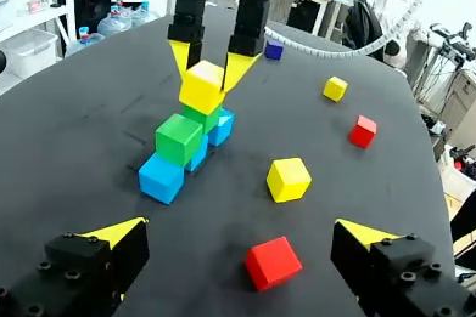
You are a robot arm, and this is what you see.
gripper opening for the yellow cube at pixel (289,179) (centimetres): 4.2
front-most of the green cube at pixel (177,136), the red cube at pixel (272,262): red cube
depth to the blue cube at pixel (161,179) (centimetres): 20.5
